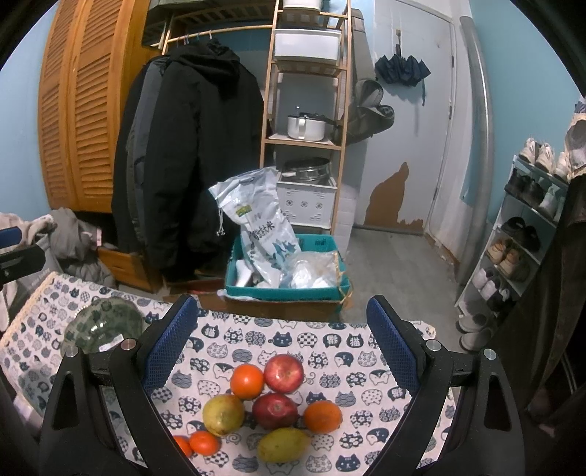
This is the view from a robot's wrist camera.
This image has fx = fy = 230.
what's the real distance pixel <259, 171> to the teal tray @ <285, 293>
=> 36.0 cm
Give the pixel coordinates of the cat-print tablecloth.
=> <329, 348>
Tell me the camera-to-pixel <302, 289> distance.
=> 59.7 cm
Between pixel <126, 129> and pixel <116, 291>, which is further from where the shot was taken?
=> pixel <126, 129>
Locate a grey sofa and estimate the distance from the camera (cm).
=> This photo doesn't show any grey sofa.
